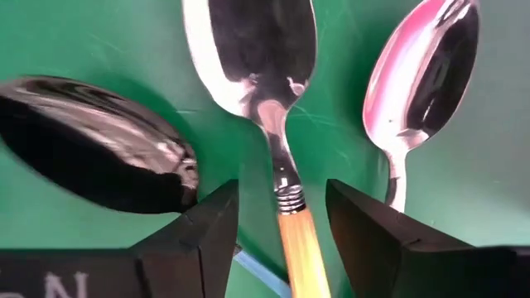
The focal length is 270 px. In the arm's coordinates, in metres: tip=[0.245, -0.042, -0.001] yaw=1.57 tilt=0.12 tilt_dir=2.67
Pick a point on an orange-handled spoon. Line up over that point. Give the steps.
Orange-handled spoon: pixel (281, 157)
Spot straight below the gripper: (289, 193)
Offset right in the picture ≈ -0.004 m
Offset up in the picture ≈ 0.016 m
Picture right, in the arm's axes = (cos(yaw), sin(yaw)) = (cos(1.57), sin(1.57)) = (0.001, 1.000)
Picture up, in the arm's axes = (-sin(yaw), cos(yaw)) = (-1.000, 0.001)
Move = offset right × picture right + offset up × picture up = -0.004 × (0.001, 1.000) + 0.016 × (-1.000, 0.001) = (-0.016, -0.004) m
New position = tip + move = (0.245, -0.042) + (-0.016, -0.004) = (0.229, -0.046) m
Distance to move = √((-0.016)² + (-0.004)²) = 0.016 m
Lined up to begin with (within 0.02 m)? 0.016 < 0.02, so yes
